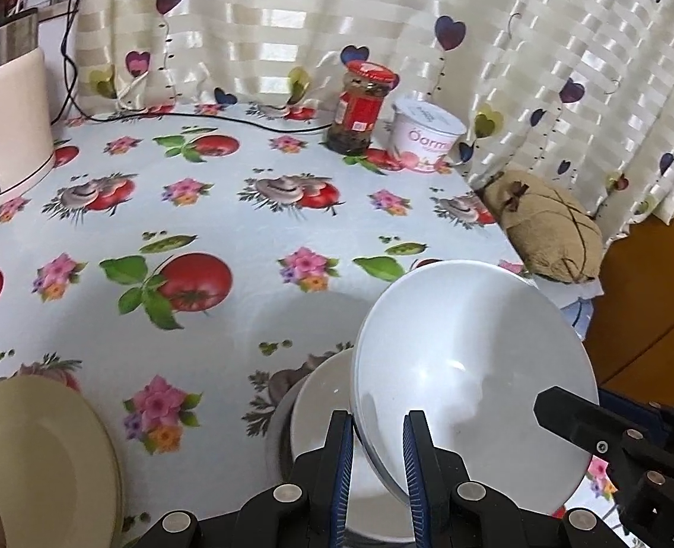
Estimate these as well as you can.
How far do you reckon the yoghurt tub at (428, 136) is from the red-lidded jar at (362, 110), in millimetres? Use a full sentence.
The distance from the yoghurt tub at (428, 136) to the red-lidded jar at (362, 110) is 100 mm.
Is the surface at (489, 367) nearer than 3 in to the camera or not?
no
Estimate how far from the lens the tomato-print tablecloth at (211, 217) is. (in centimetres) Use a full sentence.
Measured from the camera, the tomato-print tablecloth at (211, 217) is 35.9 cm away.
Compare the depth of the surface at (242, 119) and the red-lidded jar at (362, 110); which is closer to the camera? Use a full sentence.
Checking the surface at (242, 119) against the red-lidded jar at (362, 110), the one with less depth is the red-lidded jar at (362, 110).
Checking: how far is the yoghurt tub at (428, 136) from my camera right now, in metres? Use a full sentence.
Along the camera's viewing axis, the yoghurt tub at (428, 136) is 0.486 m out.
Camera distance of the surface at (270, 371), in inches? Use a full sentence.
Relative to the camera, the surface at (270, 371) sits at a depth of 10.2 in.
